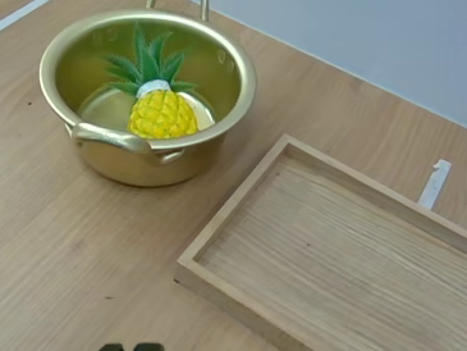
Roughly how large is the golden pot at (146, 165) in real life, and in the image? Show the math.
True size ≈ 15.6 cm
Edge pixels: (107, 13), (204, 170)
Apparent size = √((204 - 107)² + (170 - 13)²) = 185 px
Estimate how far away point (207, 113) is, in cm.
44.5
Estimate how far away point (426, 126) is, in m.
0.477
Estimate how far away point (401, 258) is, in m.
0.376
